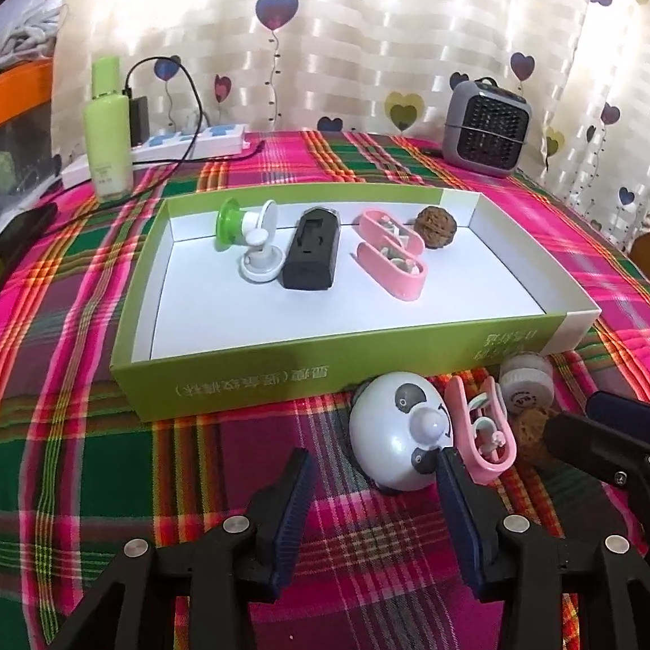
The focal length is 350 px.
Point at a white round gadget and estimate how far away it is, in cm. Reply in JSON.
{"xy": [398, 416], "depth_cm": 12.0}
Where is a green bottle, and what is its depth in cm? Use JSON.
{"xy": [118, 171], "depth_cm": 22.5}
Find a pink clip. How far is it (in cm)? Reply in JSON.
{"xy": [486, 444], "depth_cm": 12.9}
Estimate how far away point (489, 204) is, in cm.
24.3
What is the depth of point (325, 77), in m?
0.390
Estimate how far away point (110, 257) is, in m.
0.184
